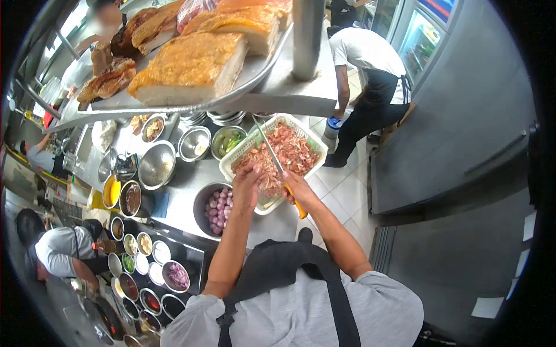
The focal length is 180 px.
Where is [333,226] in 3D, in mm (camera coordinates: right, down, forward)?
(171, 169, 443)

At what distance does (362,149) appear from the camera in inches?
61.89

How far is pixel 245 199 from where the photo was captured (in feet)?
1.52

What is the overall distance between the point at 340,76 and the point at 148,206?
1.24m

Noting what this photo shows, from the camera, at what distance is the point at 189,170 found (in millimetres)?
786

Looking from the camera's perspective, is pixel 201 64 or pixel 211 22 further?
pixel 211 22

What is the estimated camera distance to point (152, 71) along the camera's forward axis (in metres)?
0.11

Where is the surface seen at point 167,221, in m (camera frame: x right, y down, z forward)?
(-0.472, 0.262, 0.688)

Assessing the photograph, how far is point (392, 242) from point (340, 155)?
80.5 centimetres

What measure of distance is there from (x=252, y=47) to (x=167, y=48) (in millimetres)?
91

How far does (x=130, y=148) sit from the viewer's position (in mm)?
819

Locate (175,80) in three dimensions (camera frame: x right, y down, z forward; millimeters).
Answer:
(-72, -64, 111)

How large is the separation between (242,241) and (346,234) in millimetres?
283

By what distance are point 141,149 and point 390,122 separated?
4.458 feet

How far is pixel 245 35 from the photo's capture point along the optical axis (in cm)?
14.3

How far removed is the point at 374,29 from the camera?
1356 millimetres

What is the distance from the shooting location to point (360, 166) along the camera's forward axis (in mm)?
1531

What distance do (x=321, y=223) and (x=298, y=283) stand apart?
216 millimetres

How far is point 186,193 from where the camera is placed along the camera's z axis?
0.74 metres
